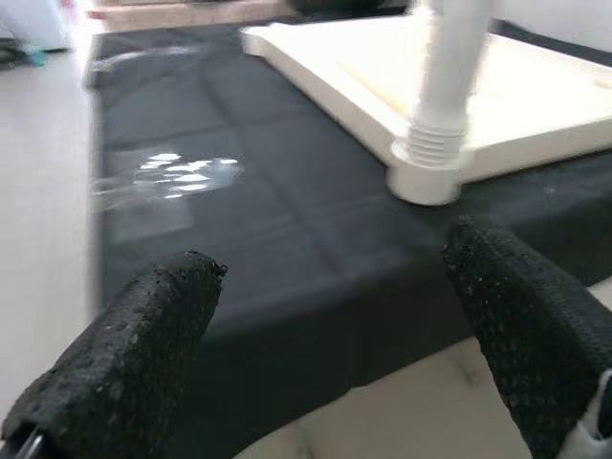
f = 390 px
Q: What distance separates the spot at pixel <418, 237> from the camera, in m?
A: 0.285 meters
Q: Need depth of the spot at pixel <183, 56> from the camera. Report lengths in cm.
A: 64.2 centimeters
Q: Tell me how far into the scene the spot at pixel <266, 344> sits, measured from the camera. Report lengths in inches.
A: 9.2 inches
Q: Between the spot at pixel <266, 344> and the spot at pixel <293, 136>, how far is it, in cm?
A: 24.6 centimeters
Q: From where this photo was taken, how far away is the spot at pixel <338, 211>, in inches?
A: 12.1 inches
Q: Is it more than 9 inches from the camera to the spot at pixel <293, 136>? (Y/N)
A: Y
